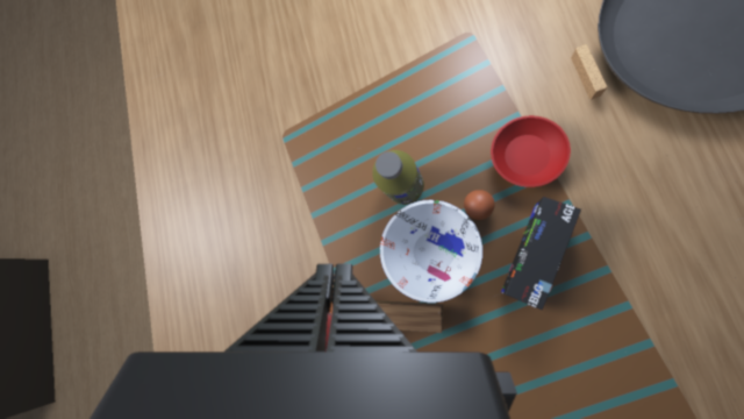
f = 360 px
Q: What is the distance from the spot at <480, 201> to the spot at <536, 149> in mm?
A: 112
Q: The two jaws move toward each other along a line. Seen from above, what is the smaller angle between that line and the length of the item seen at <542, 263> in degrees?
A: 67
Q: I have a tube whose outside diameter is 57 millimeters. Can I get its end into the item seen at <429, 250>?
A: Yes
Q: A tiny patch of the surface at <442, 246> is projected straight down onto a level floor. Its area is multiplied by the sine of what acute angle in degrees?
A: 90
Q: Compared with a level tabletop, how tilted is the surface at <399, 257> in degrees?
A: 56
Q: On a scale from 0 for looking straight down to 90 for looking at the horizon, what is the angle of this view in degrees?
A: 17
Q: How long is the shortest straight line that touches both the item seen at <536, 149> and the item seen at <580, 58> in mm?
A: 63
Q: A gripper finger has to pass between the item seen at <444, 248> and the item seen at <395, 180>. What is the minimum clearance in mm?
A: 14
